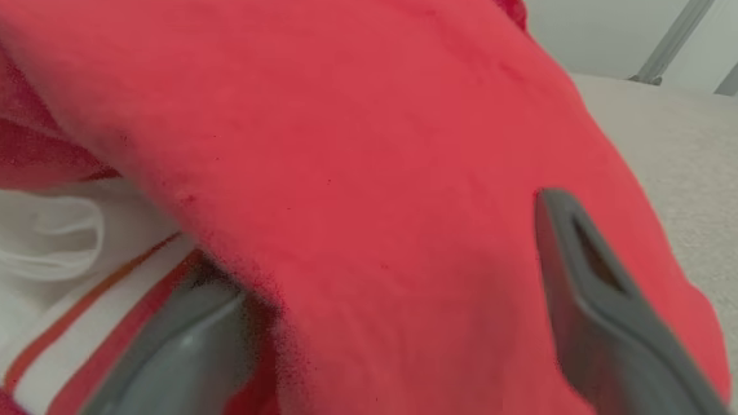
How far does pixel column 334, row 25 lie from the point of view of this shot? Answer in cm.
The z-distance from the camera to pixel column 334, row 25 is 12.6 centimetres.
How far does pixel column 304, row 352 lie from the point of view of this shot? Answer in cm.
The z-distance from the camera to pixel column 304, row 352 is 9.3 centimetres.
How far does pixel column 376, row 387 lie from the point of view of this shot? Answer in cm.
The z-distance from the camera to pixel column 376, row 387 is 10.0 centimetres.
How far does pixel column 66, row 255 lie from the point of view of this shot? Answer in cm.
The z-distance from the camera to pixel column 66, row 255 is 13.3 centimetres.
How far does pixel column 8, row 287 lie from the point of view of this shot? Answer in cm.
The z-distance from the camera to pixel column 8, row 287 is 13.6 centimetres.
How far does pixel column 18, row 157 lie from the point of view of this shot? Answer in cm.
The z-distance from the camera to pixel column 18, row 157 is 12.3 centimetres.
